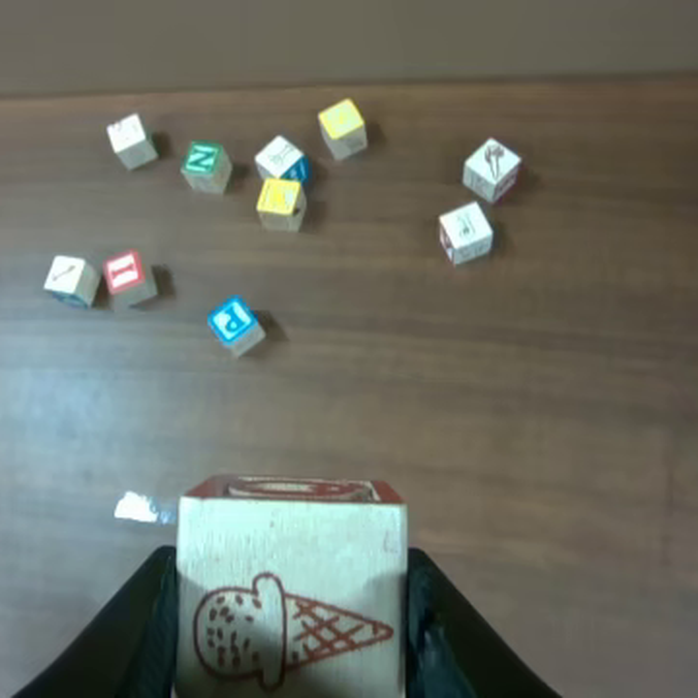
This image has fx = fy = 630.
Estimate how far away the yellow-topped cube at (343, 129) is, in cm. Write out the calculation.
Real span ≈ 4.1 cm
Endpoints: (332, 106), (354, 151)
Apparent span = √((354 − 332)² + (151 − 106)²) = 50 px
Depth = focal length × real span ÷ apparent span = 630 × 4.1 ÷ 50 = 51.7 cm
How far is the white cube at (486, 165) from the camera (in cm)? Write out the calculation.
Real span ≈ 3.7 cm
Endpoints: (474, 153), (508, 187)
Apparent span = √((508 − 474)² + (187 − 153)²) = 48 px
Depth = focal length × real span ÷ apparent span = 630 × 3.7 ÷ 48 = 48.6 cm
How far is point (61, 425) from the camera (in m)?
0.51
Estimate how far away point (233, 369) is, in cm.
49.5
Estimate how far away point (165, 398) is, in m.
0.50
